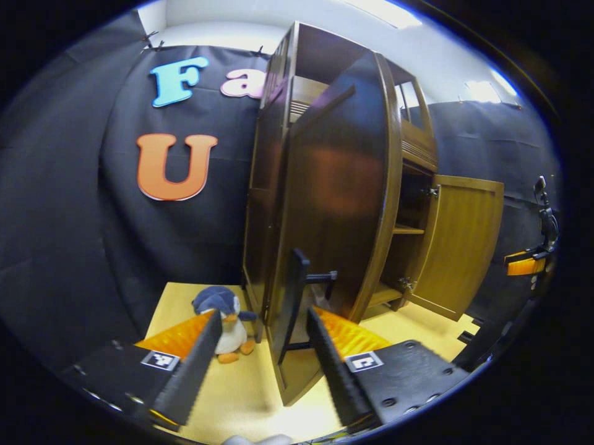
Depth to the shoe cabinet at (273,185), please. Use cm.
It's 35.8 centimetres away.
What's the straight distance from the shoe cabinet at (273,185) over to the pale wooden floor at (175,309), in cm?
My estimate is 52.0 centimetres.
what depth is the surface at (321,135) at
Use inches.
Approximately 7.6 inches.
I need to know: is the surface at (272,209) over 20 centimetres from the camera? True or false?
True
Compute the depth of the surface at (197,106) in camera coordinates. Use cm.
Maybe 57.2 centimetres.
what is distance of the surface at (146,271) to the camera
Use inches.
The camera is 23.4 inches from the surface at (146,271).
